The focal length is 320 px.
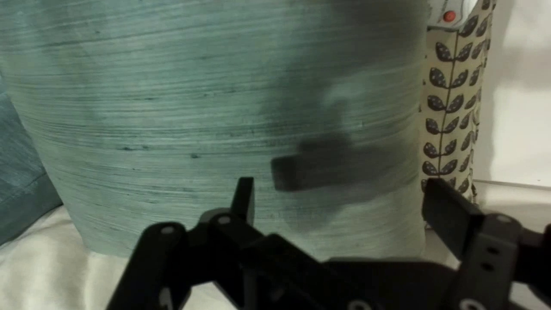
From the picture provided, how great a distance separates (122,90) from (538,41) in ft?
1.268

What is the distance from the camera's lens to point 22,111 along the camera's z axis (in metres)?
0.237

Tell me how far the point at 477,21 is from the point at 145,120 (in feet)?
0.831

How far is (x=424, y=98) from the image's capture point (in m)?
0.258

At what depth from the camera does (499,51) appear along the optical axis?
334 millimetres

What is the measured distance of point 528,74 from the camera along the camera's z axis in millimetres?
334

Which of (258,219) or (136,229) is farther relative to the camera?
(136,229)

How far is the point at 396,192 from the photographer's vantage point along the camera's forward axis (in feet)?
0.627

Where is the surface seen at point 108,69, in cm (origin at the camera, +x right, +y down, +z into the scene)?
(-9.3, -4.8, 17.4)

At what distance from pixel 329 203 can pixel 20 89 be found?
227 mm

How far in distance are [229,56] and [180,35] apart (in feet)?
0.086

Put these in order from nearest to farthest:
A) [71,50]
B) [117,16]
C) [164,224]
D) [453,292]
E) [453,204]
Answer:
[453,292], [164,224], [453,204], [117,16], [71,50]

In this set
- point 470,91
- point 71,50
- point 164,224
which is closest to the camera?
point 164,224

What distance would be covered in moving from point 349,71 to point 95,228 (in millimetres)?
253

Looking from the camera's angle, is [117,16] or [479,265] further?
[117,16]

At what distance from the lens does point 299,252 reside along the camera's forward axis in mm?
90

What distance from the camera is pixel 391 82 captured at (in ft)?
0.518

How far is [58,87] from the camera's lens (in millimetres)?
197

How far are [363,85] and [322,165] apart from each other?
0.046 metres

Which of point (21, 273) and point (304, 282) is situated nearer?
point (304, 282)

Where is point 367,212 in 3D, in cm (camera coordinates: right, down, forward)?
(5.4, 3.3, 18.9)

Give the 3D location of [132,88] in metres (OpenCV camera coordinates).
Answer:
(-0.079, -0.037, 0.173)

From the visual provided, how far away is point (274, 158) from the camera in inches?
6.64
